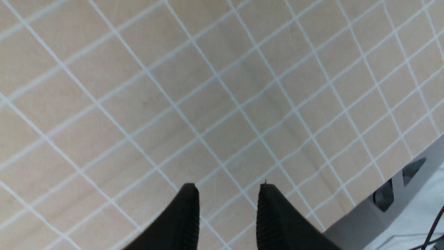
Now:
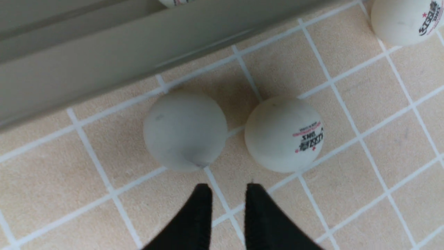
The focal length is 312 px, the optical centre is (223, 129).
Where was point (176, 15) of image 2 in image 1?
out of view
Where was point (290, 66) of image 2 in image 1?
out of view
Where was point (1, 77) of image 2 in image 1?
out of view
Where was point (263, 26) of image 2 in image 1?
out of view
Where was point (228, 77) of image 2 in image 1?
out of view
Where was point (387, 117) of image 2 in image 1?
out of view
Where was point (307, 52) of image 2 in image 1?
out of view
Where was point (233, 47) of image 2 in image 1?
out of view
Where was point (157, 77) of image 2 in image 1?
out of view
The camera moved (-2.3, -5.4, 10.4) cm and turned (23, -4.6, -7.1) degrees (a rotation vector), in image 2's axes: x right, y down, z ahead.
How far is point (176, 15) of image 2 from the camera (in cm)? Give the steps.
In image 1: out of view, so can't triangulate
Depth by eye ≈ 8.4 cm
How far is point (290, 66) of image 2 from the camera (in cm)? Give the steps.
In image 1: out of view, so can't triangulate
Depth by eye ≈ 19.3 cm
